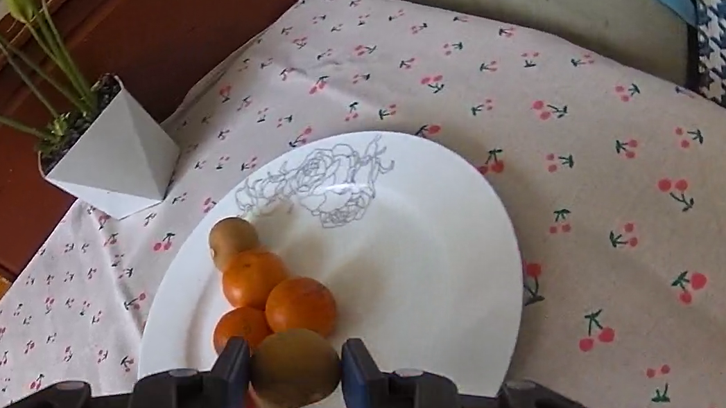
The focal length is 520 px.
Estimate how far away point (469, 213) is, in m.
0.21
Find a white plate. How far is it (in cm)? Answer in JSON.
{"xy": [408, 236], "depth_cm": 23.3}
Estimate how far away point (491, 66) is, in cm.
26.4
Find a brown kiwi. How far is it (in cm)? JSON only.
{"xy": [292, 368], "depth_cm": 13.3}
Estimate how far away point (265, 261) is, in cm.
24.7
